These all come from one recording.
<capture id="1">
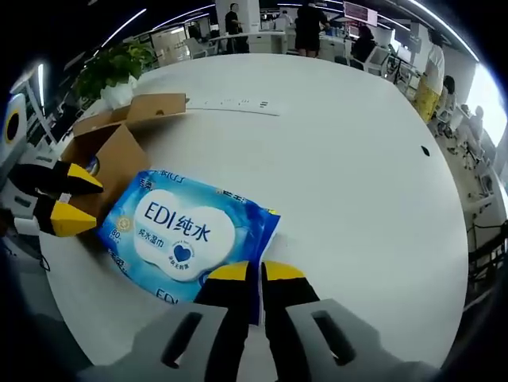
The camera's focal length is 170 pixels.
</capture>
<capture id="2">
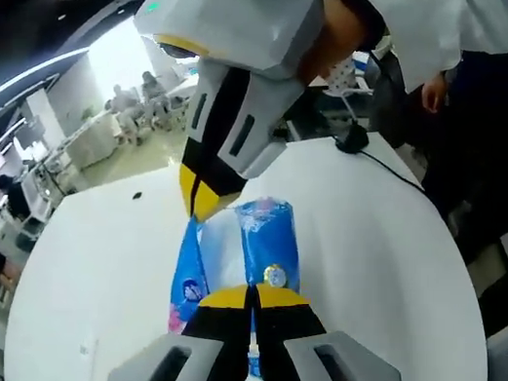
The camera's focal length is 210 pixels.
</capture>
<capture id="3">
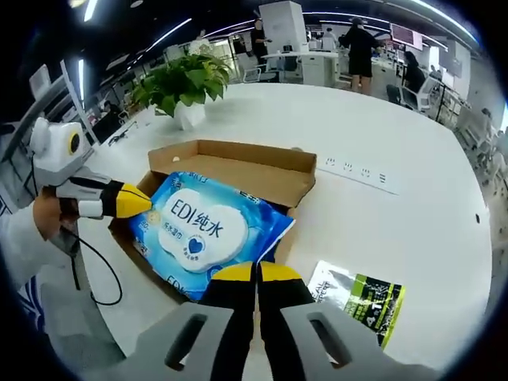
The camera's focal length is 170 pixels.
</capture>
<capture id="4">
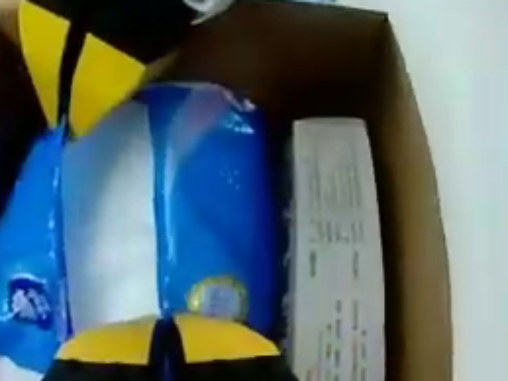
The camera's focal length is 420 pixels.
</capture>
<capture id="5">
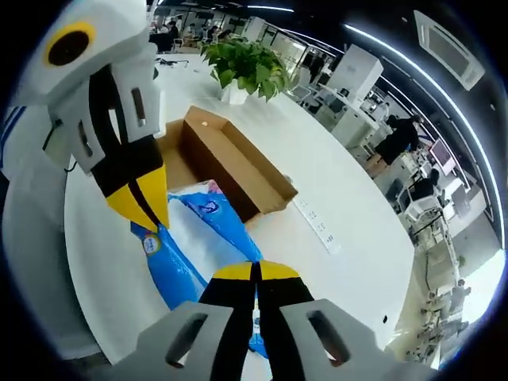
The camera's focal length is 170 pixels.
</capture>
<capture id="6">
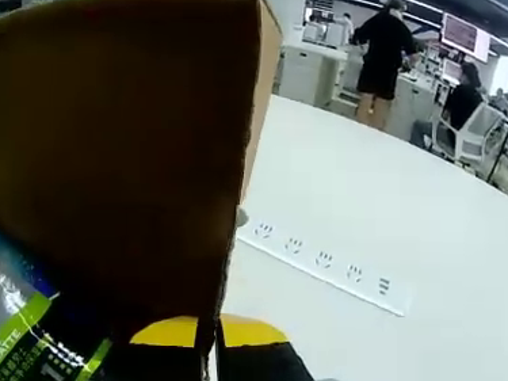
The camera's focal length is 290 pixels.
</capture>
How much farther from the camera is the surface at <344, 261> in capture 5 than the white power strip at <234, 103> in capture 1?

2.4 inches.

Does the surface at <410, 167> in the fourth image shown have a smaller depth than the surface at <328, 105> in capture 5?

Yes.

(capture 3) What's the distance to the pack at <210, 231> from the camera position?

5.7 inches.

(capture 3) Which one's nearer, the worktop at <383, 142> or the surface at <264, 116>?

The worktop at <383, 142>.

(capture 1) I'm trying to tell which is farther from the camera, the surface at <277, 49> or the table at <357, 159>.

The surface at <277, 49>.

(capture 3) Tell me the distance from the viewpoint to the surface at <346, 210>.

10.3 inches.

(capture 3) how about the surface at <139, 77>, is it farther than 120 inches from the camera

Yes.

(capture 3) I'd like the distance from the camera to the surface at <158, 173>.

11.6 inches.

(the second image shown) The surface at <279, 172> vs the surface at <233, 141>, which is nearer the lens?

The surface at <233, 141>.

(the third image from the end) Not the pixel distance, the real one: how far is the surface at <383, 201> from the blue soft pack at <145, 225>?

3.2 inches.

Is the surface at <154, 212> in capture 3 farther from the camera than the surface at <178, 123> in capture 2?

No.

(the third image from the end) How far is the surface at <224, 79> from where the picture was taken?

6.3 inches.

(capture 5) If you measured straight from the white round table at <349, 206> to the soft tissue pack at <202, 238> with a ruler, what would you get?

21.7 inches.

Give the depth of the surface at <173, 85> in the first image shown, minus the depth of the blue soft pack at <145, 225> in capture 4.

13.0 inches.

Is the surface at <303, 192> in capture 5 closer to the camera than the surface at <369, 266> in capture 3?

No.

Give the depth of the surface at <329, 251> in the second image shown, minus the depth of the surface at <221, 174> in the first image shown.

1.6 inches.

